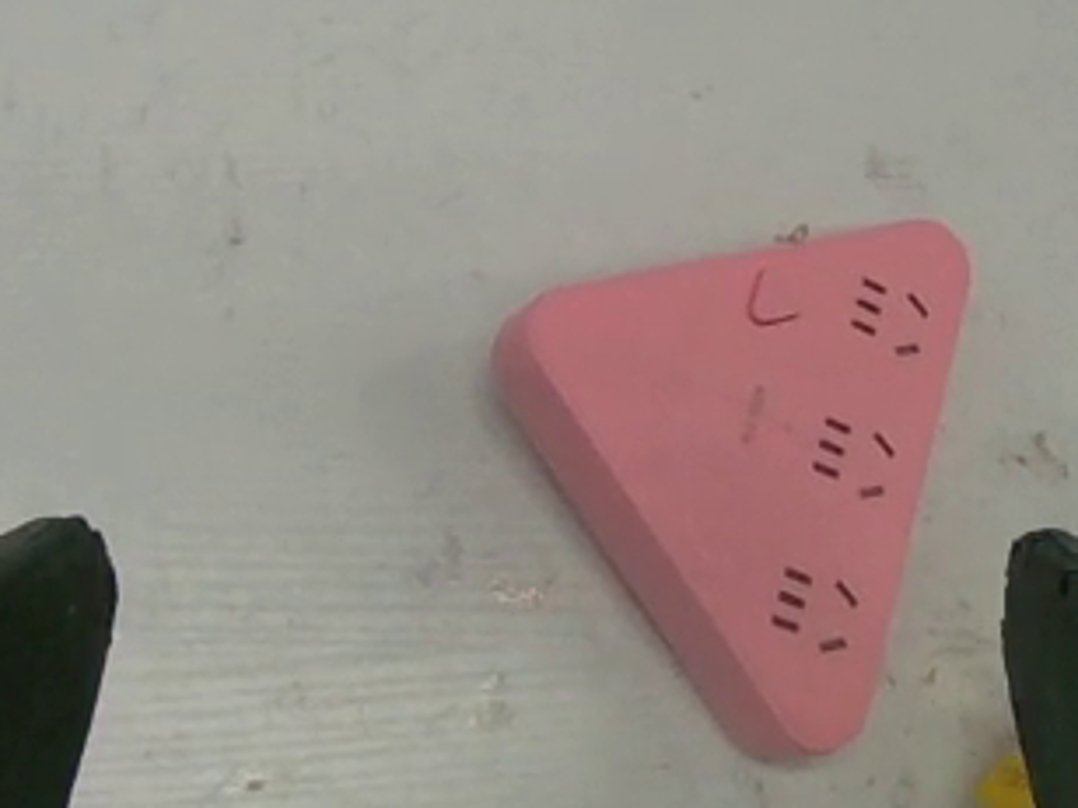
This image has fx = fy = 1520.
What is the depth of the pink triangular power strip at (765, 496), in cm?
38.2
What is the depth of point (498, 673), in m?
0.395
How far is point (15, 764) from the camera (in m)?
0.127
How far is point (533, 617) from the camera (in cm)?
40.0
